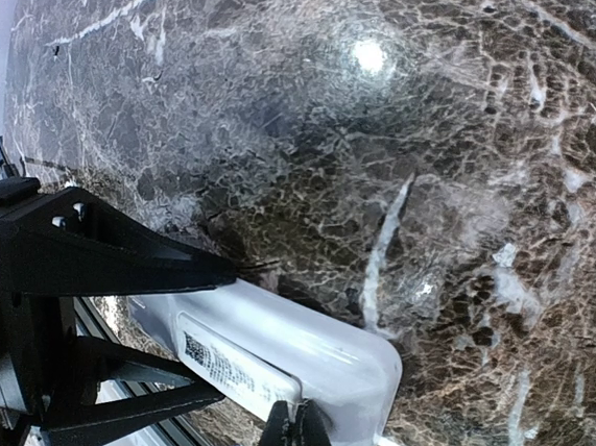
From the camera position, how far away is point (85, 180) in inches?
8.33

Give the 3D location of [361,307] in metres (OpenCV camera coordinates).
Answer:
(0.019, 0.025, 0.103)

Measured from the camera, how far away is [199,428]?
0.591ft

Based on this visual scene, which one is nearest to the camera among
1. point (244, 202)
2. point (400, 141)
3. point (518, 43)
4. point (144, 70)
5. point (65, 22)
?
point (518, 43)

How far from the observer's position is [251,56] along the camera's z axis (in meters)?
0.112

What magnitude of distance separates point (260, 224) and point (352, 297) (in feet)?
0.132

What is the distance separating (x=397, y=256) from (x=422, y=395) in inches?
1.75

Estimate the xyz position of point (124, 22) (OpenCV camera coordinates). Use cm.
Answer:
(-9.3, -10.9, 15.7)

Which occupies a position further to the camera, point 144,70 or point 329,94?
point 144,70

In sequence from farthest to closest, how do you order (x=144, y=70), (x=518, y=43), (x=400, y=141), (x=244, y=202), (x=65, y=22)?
(x=65, y=22)
(x=144, y=70)
(x=244, y=202)
(x=400, y=141)
(x=518, y=43)

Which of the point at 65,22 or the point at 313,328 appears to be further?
the point at 65,22

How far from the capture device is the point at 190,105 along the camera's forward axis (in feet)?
0.438

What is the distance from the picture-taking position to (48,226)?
86 mm

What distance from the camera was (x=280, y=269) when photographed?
120mm

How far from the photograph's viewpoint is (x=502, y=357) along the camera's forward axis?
0.080 m

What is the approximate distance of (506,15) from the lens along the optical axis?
0.065m

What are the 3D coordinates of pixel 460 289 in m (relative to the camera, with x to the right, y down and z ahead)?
(0.042, 0.017, 0.085)

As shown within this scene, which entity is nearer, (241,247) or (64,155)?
(241,247)

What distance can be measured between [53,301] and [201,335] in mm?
71

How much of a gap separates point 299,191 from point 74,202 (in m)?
0.085

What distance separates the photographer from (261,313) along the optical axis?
4.24 inches

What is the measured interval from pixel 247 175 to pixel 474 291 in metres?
0.081
